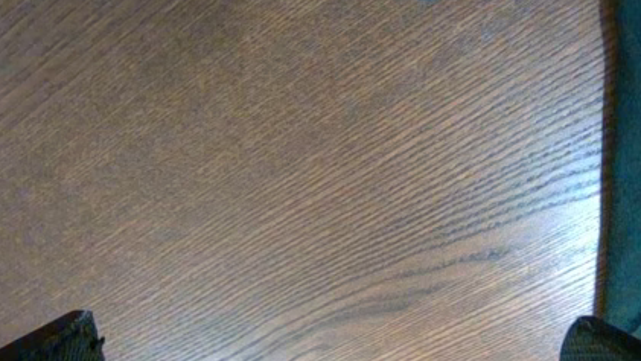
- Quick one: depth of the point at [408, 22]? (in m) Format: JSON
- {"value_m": 0.195}
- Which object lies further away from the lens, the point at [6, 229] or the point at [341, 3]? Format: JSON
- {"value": "point at [6, 229]"}
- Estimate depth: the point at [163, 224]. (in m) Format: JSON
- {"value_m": 0.234}
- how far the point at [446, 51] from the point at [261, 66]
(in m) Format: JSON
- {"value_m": 0.077}
